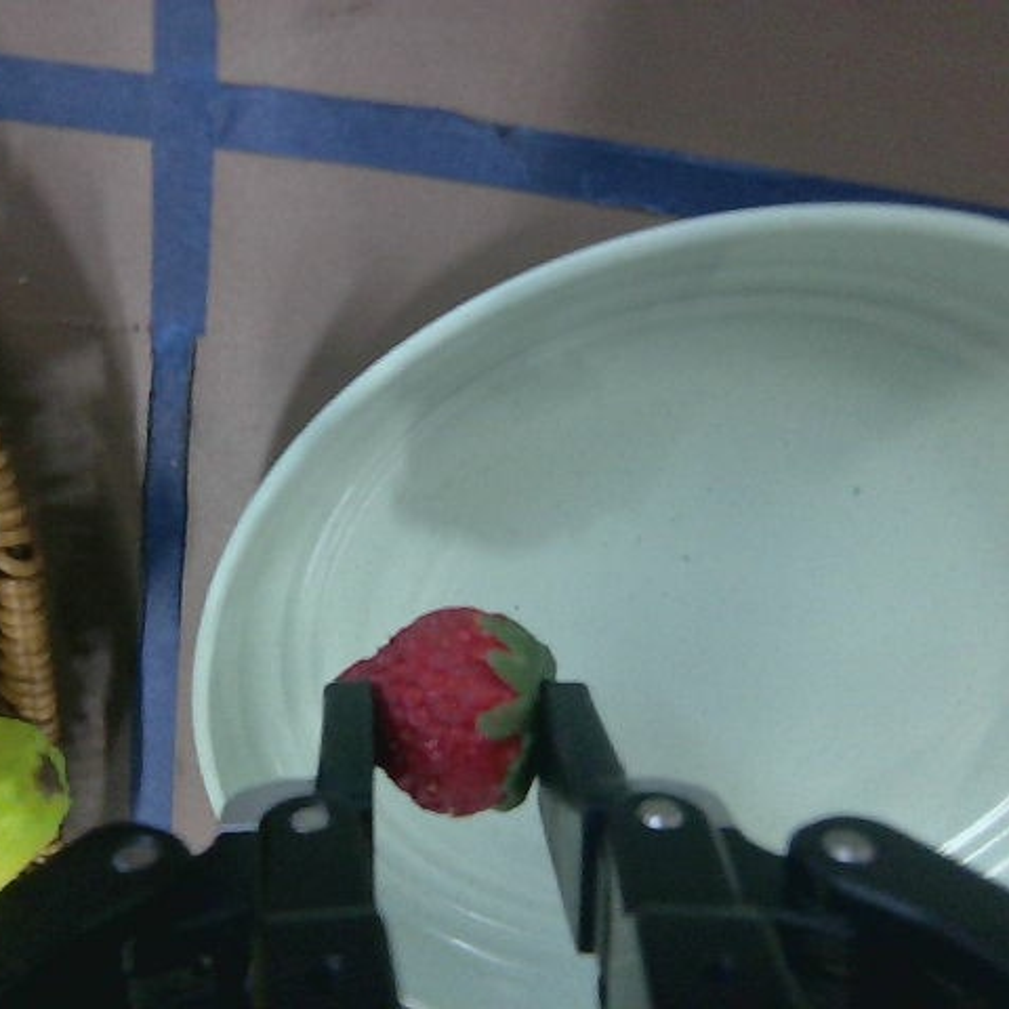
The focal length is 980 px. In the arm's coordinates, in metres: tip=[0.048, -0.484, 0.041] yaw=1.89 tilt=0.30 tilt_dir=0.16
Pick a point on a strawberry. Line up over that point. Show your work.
Strawberry: at (459, 677)
Going straight down, the gripper lands at: (459, 740)
Gap right in the picture ≈ 0.000 m
Gap up in the picture ≈ 0.020 m
Picture right, in the arm's axes = (cos(yaw), sin(yaw)) = (cos(1.89), sin(1.89)) = (-0.314, 0.949)
Picture up, in the arm's axes = (-sin(yaw), cos(yaw)) = (-0.949, -0.314)
Move = gap right * picture right + gap up * picture up = 0.000 * (-0.314, 0.949) + 0.020 * (-0.949, -0.314) = (-0.019, -0.006) m
Target = tip + move = (0.048, -0.484) + (-0.019, -0.006) = (0.029, -0.490) m
Length of the move = sqrt((-0.019)^2 + (-0.006)^2) = 0.01992 m
Already lined up (within 0.02 m)? 0.01992 < 0.02, so yes
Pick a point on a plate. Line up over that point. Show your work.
Plate: at (730, 450)
Going straight down, the gripper lands at: (459, 740)
Gap right in the picture ≈ 0.046 m
Gap up in the picture ≈ 0.035 m
Picture right, in the arm's axes = (cos(yaw), sin(yaw)) = (cos(1.89), sin(1.89)) = (-0.314, 0.949)
Picture up, in the arm's axes = (-sin(yaw), cos(yaw)) = (-0.949, -0.314)
Move = gap right * picture right + gap up * picture up = 0.046 * (-0.314, 0.949) + 0.035 * (-0.949, -0.314) = (-0.048, 0.033) m
Target = tip + move = (0.048, -0.484) + (-0.048, 0.033) = (0.000, -0.451) m
Length of the move = sqrt((-0.048)^2 + 0.033^2) = 0.058 m
Already lined up (within 0.02 m)? 0.058 >= 0.02, so no
